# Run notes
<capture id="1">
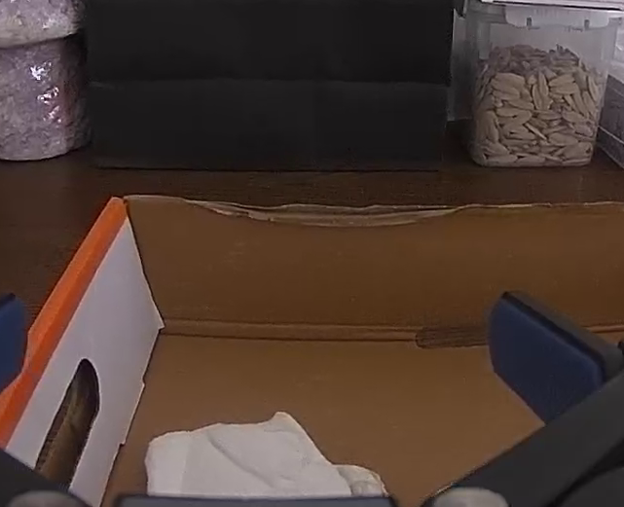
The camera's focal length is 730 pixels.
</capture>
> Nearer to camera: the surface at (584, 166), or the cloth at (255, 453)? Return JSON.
{"answer": "cloth at (255, 453)"}
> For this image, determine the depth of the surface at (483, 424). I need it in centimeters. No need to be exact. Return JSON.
{"answer_cm": 29}
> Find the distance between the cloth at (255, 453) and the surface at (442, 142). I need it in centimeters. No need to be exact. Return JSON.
{"answer_cm": 31}
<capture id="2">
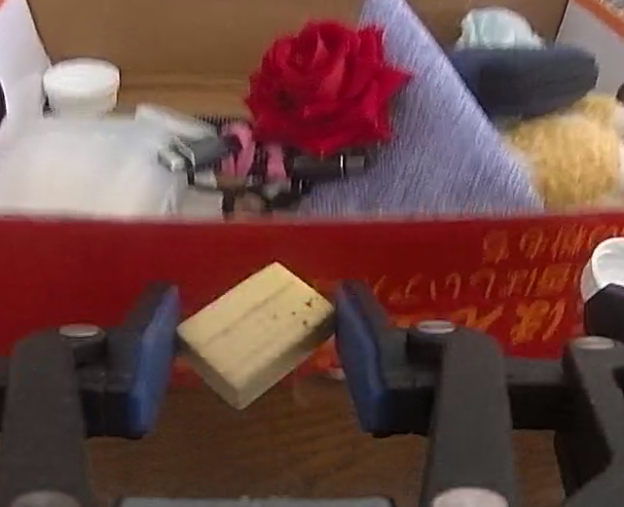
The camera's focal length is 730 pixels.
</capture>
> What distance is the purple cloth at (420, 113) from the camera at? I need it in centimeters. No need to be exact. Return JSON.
{"answer_cm": 26}
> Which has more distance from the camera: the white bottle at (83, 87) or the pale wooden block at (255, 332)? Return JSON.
{"answer": "white bottle"}
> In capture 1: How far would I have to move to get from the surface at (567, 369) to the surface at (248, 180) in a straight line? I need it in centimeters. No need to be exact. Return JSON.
{"answer_cm": 40}
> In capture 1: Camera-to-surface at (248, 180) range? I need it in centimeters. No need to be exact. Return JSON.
{"answer_cm": 50}
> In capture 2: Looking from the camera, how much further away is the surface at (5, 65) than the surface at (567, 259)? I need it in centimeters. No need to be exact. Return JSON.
{"answer_cm": 10}
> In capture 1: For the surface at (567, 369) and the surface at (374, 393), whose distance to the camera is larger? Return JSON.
{"answer": "surface at (374, 393)"}
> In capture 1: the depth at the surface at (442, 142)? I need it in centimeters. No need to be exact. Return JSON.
{"answer_cm": 50}
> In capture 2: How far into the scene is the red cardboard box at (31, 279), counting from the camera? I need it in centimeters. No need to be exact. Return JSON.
{"answer_cm": 19}
